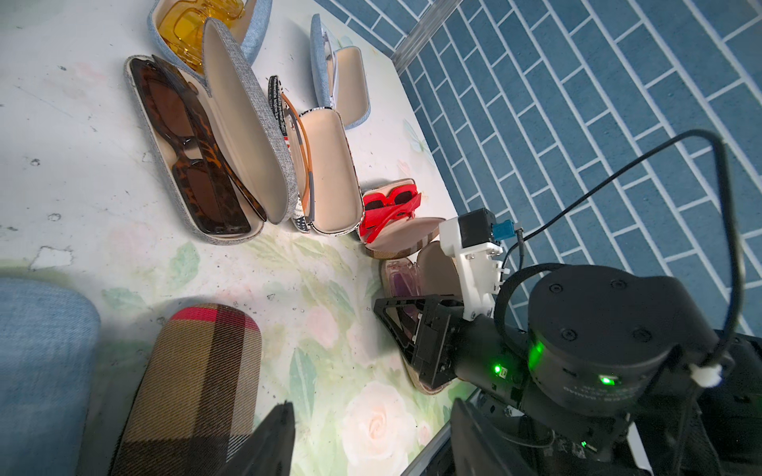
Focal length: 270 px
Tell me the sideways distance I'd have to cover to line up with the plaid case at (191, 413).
3.8 in left
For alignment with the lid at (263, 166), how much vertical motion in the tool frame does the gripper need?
1.9 in up
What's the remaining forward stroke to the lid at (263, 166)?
6.3 in
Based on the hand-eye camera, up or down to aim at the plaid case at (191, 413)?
down
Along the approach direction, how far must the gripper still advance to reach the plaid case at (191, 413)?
1.1 in
